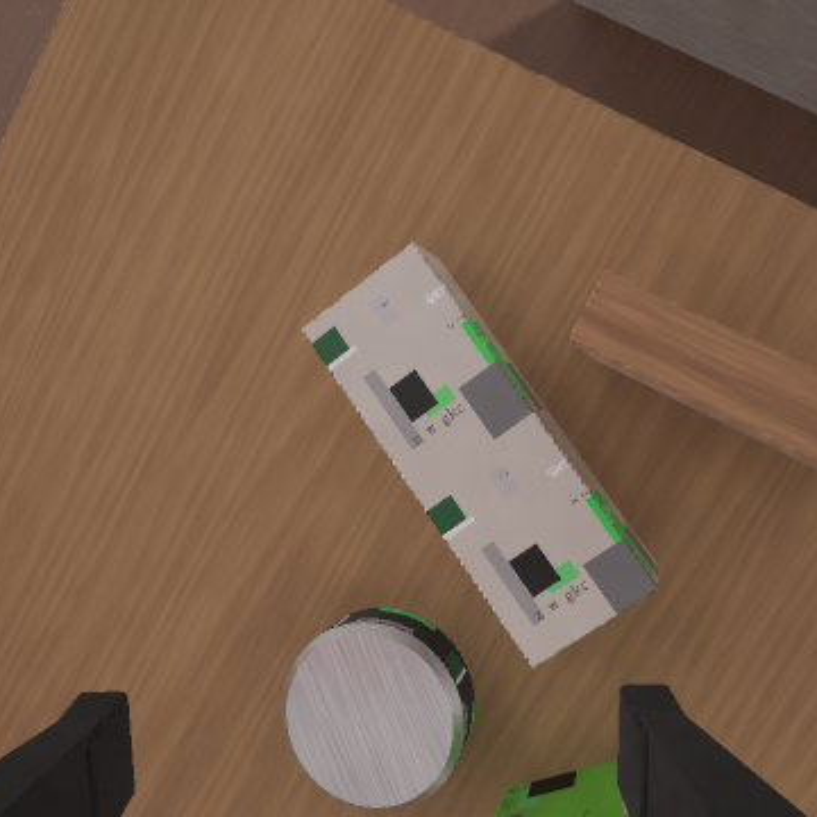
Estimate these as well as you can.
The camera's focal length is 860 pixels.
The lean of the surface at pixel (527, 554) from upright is 90 degrees.
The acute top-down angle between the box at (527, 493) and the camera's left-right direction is 54 degrees.
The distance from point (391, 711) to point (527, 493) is 11.8 cm.
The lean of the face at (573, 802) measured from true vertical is 0 degrees.
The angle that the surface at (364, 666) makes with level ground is 0 degrees.
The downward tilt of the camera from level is 75 degrees.
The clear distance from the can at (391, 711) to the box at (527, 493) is 3.8 cm.
